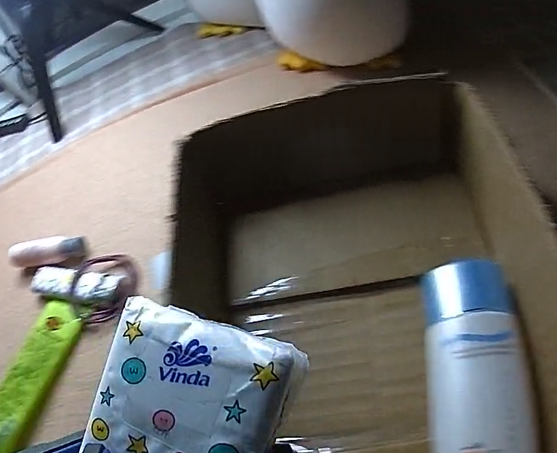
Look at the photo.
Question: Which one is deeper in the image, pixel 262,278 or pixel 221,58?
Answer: pixel 221,58

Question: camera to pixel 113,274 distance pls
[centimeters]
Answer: 29.3

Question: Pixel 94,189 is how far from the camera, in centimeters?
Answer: 35.9

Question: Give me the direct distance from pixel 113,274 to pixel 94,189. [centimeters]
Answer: 10.3

